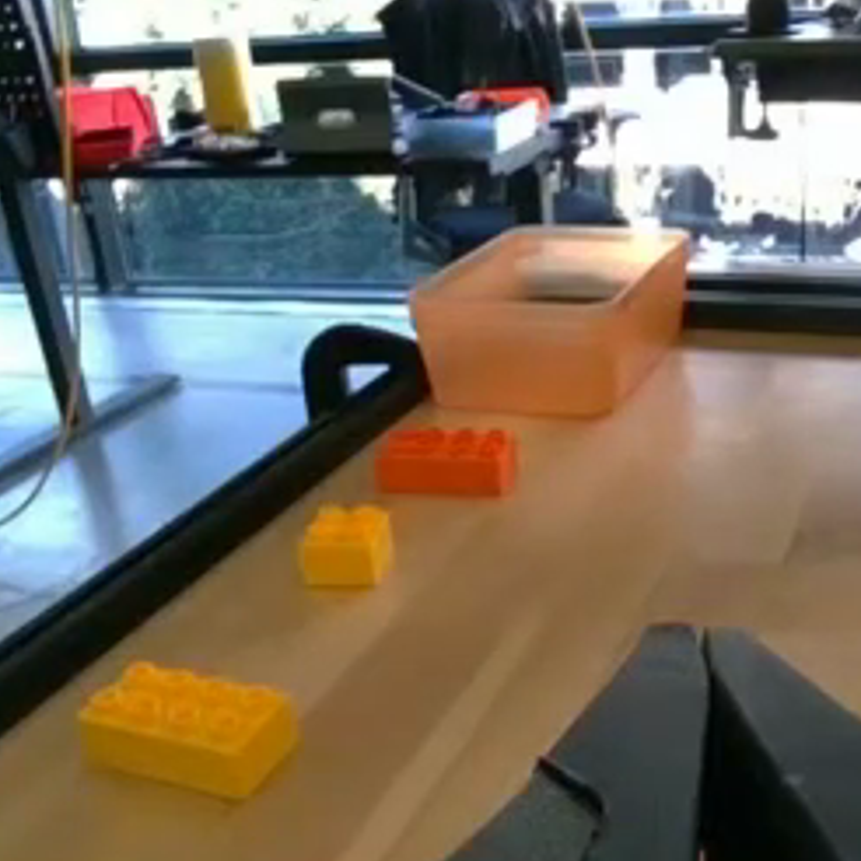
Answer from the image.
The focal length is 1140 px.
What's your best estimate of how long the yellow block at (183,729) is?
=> That's around 7.2cm.
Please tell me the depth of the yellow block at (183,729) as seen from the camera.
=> The camera is 36.3cm from the yellow block at (183,729).
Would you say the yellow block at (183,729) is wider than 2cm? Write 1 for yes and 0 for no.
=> 1
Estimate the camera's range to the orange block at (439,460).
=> Looks like 56.4cm.
